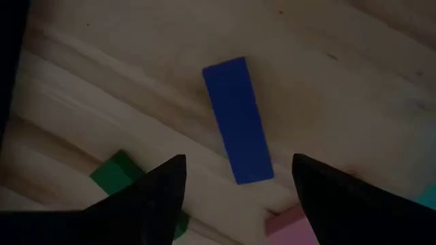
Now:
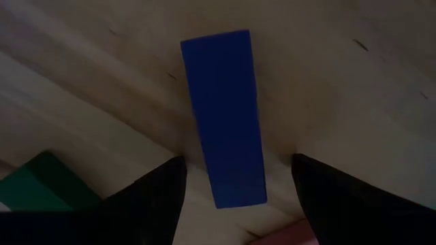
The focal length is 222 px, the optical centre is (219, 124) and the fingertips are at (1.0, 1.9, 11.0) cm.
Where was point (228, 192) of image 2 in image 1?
[245, 171]
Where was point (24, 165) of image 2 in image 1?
[108, 160]
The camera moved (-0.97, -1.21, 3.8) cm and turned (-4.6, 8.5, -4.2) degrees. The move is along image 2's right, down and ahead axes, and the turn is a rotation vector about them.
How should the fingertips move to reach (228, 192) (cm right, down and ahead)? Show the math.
Match in image 1: (245, 171)
Lens distortion: small
Without the rotation = (245, 171) rotated by (4.6, -8.5, 4.2) degrees = (209, 153)
Parallax in y = 153 - 192 = -39 px
Pixels from centre = 153 - 124 = 29 px
Depth = (focal length * move down - pixels from centre * move ahead) / parallax = (222 * (-1.21) - 29 * 3.8) / (-39) = (-268.62 - 110.2) / (-39) = -378.82 / (-39) = 9.7 cm
Right of the camera = (x - centre x) * depth / focal length = (228 - 219) * 9.7 / 222 = 0.4 cm
Down from the camera = (y - centre y) * depth / focal length = (192 - 124) * 9.7 / 222 = 3.0 cm
From the fingertips = (right, down, depth) - fingertips = (0.4, 3.0, 9.7) - (1.0, 1.9, 11.0) = (-0.6, 1.1, -1.3) cm
Between the fingers? yes
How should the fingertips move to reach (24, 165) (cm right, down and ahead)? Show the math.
Match in image 1: (108, 160)
Lens distortion: small
Without the rotation = (108, 160) rotated by (4.6, -8.5, 4.2) degrees = (62, 134)
Parallax in x = 62 - 24 = 38 px
Pixels from centre = 62 - 219 = -157 px
Depth = (focal length * move right - pixels from centre * move ahead) / parallax = (222 * (-0.97) - (-157) * 3.8) / 38 = (-215.34 - (-596.6)) / 38 = 381.26 / 38 = 10.0 cm
Right of the camera = (x - centre x) * depth / focal length = (24 - 219) * 10.0 / 222 = -8.8 cm
Down from the camera = (y - centre y) * depth / focal length = (165 - 124) * 10.0 / 222 = 1.8 cm
From the fingertips = (right, down, depth) - fingertips = (-8.8, 1.8, 10.0) - (1.0, 1.9, 11.0) = (-9.8, -0.1, -1.0) cm
Between the fingers? no
